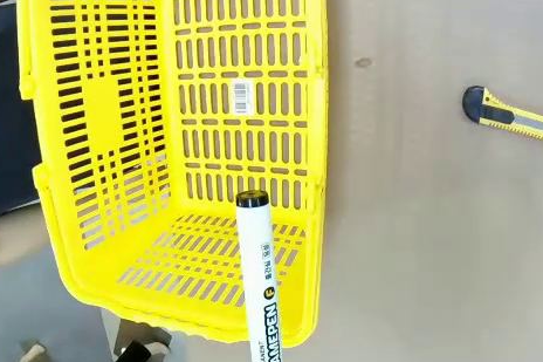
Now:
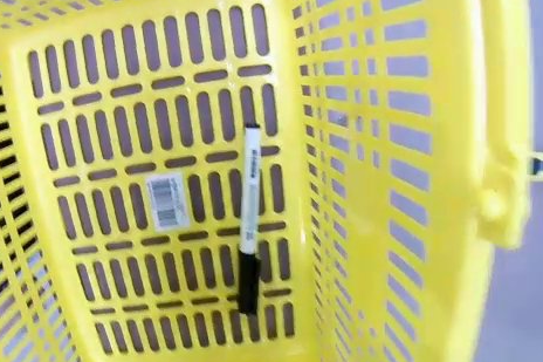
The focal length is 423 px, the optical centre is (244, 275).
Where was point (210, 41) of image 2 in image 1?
[277, 4]
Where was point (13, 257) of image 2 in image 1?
[143, 112]
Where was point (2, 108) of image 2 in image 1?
[153, 27]
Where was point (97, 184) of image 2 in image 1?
[203, 81]
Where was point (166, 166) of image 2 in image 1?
[244, 75]
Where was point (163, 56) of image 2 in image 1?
[250, 10]
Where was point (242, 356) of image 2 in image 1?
[273, 214]
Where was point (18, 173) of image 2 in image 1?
[156, 66]
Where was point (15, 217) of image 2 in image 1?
[150, 90]
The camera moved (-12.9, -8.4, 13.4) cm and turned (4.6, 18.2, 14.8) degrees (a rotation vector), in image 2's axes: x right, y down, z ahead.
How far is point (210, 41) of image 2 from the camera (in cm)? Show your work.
Match in image 1: (277, 4)
Lens distortion: too large to triangulate
Depth by eye ≈ 23.5 cm
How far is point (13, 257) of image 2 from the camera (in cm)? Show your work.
Match in image 1: (143, 112)
Lens distortion: too large to triangulate
Depth by eye ≈ 24.7 cm
